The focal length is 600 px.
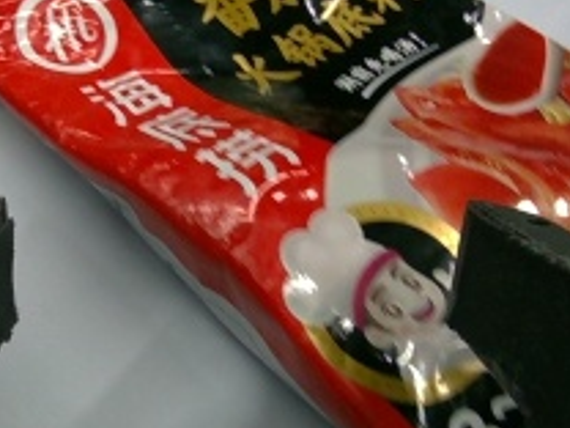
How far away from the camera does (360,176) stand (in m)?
0.129

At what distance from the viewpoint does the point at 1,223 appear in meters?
0.084

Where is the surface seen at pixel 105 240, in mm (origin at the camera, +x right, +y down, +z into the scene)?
(-46, 7, 148)

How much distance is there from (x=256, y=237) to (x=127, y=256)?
0.045 m

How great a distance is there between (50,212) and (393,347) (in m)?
0.091

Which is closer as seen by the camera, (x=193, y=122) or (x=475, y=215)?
(x=475, y=215)

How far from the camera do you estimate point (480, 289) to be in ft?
0.291

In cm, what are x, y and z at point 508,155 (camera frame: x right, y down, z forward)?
(4.9, -1.3, 14.3)

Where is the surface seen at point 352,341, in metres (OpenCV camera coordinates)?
(0.011, 0.023, 0.112)

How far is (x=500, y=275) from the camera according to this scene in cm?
8.5

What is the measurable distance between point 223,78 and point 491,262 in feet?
0.314

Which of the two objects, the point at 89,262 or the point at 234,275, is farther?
the point at 89,262

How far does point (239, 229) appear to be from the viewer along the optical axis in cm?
11.8

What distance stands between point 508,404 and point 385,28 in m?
0.118

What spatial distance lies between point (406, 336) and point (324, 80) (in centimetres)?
7.9

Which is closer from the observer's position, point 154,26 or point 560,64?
point 154,26

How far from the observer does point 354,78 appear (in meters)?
0.170

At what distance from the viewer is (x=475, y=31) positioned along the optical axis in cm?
19.2

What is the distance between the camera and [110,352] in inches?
5.21

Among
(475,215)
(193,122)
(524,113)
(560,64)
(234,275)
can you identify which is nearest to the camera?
(475,215)

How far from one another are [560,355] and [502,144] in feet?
0.268

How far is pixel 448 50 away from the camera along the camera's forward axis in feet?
0.610

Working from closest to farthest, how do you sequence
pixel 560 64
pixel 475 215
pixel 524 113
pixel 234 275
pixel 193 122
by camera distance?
pixel 475 215 → pixel 234 275 → pixel 193 122 → pixel 524 113 → pixel 560 64
